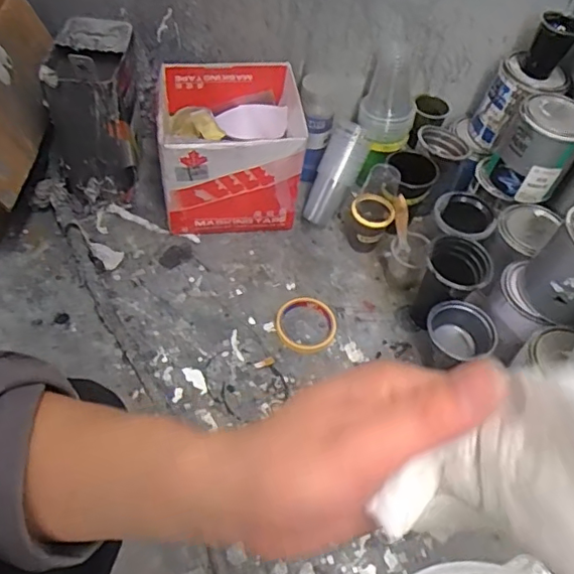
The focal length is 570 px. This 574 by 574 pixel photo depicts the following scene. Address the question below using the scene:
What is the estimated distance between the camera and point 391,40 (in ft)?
3.033

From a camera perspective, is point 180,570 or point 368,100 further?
point 368,100

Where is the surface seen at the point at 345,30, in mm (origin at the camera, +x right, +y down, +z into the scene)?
(97, -424, 920)

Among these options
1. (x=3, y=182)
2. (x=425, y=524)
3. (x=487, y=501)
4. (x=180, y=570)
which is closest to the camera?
(x=487, y=501)

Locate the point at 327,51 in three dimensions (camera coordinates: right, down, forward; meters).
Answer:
(0.070, -0.405, 0.957)

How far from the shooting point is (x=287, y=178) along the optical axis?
90.5 cm

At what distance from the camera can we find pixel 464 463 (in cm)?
23.6

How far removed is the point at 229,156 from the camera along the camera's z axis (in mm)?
844

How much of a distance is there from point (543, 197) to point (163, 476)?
83.7 cm

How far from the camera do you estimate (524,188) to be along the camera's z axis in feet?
2.888

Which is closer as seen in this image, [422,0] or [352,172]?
[422,0]

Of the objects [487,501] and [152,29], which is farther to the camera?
[152,29]

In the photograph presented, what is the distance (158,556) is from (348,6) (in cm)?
82.9

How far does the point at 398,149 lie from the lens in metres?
0.994

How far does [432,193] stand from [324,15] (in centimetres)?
35.0

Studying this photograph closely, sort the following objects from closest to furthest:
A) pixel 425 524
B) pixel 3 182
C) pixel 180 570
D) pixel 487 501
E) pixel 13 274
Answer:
pixel 487 501, pixel 425 524, pixel 180 570, pixel 3 182, pixel 13 274

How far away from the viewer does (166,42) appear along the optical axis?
0.958m

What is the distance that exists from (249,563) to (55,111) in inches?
26.96

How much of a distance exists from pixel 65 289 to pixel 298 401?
751 mm

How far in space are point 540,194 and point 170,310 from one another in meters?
0.604

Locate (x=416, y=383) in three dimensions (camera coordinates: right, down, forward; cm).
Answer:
(5.1, 3.8, 22.9)

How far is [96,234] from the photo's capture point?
0.951 metres

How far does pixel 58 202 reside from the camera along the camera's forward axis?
96.3 cm
